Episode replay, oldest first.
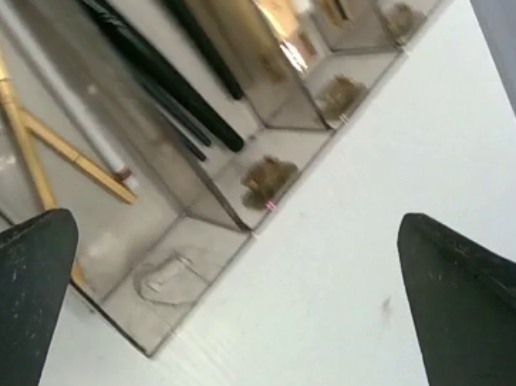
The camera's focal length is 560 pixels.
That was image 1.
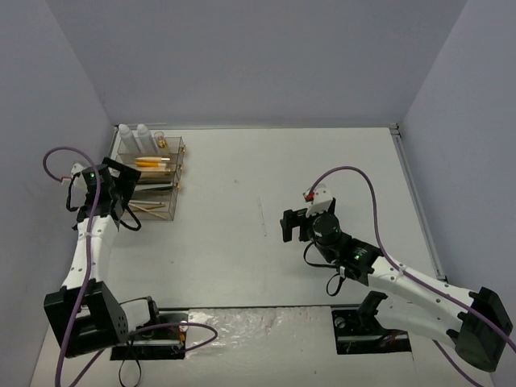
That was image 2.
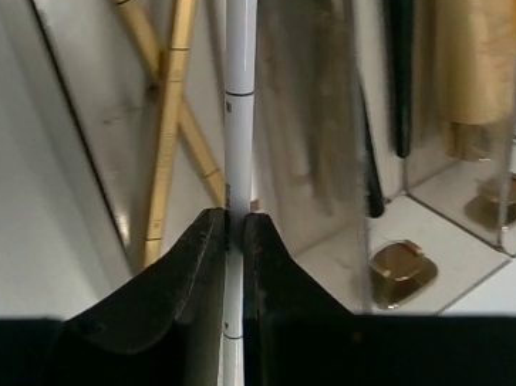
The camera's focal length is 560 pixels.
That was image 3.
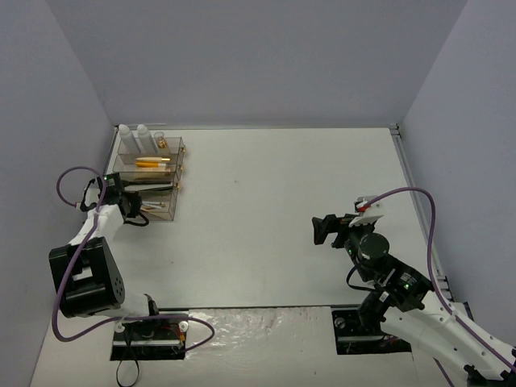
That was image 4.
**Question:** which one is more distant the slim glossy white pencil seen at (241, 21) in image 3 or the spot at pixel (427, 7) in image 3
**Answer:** the spot at pixel (427, 7) in image 3

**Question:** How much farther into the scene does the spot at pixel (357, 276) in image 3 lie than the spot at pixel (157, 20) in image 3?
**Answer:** 3.3 centimeters

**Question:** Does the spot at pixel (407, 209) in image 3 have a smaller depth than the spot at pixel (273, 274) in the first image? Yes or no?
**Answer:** yes

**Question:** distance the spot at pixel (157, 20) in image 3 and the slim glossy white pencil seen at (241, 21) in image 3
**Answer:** 6.7 centimeters

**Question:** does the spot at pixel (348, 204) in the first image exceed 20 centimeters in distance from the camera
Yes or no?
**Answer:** yes

